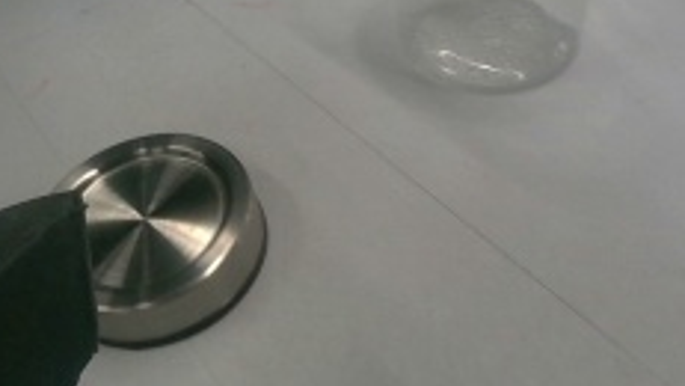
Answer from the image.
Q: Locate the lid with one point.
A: [164, 233]
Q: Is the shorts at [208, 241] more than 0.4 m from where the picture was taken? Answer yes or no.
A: Not visible
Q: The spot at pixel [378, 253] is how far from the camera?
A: 0.210 m
